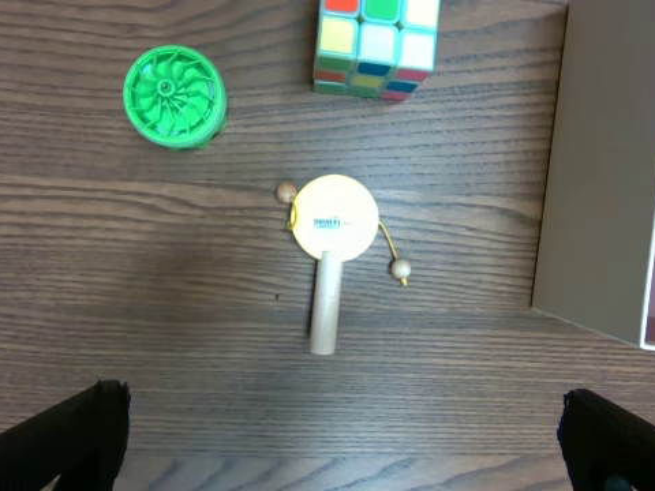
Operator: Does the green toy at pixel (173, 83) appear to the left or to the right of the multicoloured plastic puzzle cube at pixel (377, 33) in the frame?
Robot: left
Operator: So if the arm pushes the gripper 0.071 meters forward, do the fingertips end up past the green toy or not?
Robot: no
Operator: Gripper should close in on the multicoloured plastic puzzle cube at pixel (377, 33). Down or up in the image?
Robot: up
